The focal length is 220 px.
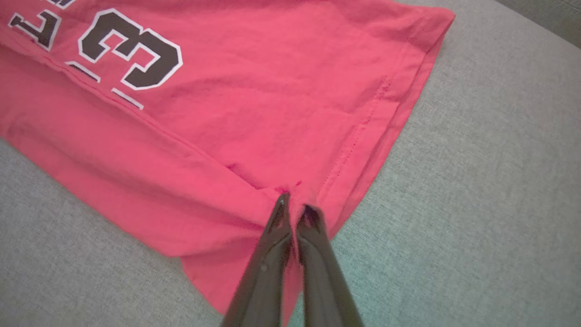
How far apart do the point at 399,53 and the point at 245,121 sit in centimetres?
12.2

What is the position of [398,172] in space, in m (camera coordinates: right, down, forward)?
(0.071, -0.006, 0.147)

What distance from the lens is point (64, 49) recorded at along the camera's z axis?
0.152 m

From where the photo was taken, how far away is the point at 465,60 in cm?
17.3

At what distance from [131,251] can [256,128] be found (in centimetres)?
10.8

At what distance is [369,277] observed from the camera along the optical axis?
0.134 m

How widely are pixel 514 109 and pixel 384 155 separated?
0.389ft

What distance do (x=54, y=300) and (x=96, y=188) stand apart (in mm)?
75

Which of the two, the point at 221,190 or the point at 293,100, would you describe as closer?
the point at 221,190

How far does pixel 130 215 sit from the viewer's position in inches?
5.34

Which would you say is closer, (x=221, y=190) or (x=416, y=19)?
(x=221, y=190)

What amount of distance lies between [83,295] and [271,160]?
142 millimetres

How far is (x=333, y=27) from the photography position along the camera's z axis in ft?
0.526

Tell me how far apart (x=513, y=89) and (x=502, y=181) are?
0.272 feet

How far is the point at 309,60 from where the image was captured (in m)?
0.155

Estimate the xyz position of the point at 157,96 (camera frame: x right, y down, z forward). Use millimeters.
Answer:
(-88, -56, 146)

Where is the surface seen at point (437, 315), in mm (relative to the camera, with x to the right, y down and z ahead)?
(88, 80, 131)

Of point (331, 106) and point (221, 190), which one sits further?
point (331, 106)

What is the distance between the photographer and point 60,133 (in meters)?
0.136

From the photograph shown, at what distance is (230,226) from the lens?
0.428 feet

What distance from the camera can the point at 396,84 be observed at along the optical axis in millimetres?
153
